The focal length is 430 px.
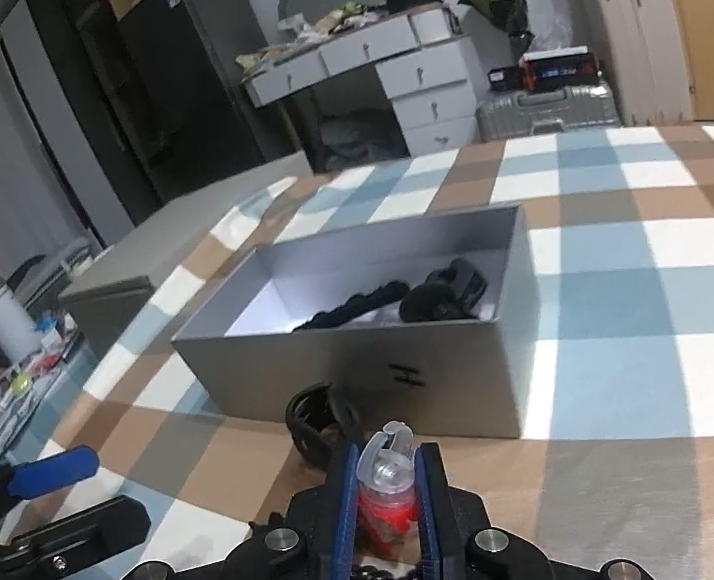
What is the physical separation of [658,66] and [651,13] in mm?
199

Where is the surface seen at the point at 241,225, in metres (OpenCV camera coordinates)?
(-0.154, -0.089, 0.565)

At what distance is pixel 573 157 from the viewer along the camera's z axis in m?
0.403

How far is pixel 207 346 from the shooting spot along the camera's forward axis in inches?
8.51

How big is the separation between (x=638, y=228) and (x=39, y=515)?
0.506 meters

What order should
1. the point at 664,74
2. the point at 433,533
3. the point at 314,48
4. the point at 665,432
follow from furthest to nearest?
the point at 314,48
the point at 664,74
the point at 665,432
the point at 433,533

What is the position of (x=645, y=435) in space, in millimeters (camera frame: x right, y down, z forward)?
(116, 56, 140)

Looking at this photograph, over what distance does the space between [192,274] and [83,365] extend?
509 mm

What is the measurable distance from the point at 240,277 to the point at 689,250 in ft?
0.971

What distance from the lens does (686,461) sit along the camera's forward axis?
0.122m

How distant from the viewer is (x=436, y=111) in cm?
161.3

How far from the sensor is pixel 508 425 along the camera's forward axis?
6.48 inches

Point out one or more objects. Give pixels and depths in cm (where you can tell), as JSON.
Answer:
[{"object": "small red-and-clear clip", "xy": [389, 482]}, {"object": "black hair tie", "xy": [315, 418]}, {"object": "cluttered white desk", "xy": [418, 73], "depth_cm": 153.3}, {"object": "open grey box", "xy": [448, 374], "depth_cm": 16.0}, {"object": "checked cloth", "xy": [693, 304], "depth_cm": 18.3}]

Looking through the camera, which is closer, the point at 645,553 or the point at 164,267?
the point at 645,553

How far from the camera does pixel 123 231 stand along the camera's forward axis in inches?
110.02

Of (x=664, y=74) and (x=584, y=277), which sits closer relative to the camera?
(x=584, y=277)

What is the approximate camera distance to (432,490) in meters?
0.090

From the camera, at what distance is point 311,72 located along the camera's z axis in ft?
5.470
